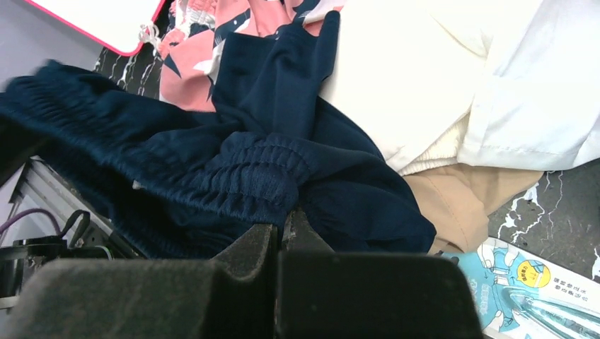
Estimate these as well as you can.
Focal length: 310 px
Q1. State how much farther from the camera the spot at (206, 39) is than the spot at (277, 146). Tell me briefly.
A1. Subtracting the depth of the spot at (277, 146) from that of the spot at (206, 39) gives 0.229m.

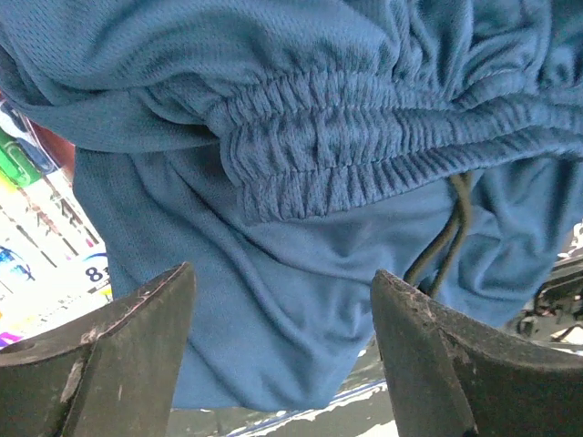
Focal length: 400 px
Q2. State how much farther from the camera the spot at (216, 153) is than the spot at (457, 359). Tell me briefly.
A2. Subtracting the depth of the spot at (457, 359) from that of the spot at (216, 153) gives 0.094m.

